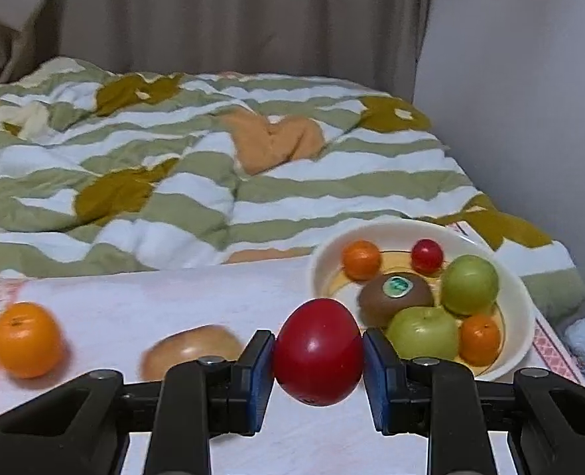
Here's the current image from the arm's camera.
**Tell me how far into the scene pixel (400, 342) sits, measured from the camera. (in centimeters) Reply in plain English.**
From the viewpoint of this photo, pixel (400, 342) is 34.3 cm away.

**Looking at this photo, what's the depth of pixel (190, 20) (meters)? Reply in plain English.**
Pixel (190, 20) appears at a camera distance of 1.363 m.

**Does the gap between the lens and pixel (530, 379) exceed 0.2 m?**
No

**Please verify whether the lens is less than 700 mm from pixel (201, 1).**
No

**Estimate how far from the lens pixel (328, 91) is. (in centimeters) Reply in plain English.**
The range from the camera to pixel (328, 91) is 129.0 cm.

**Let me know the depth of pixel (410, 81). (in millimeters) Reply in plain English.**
From where the picture was taken, pixel (410, 81) is about 1475 mm away.

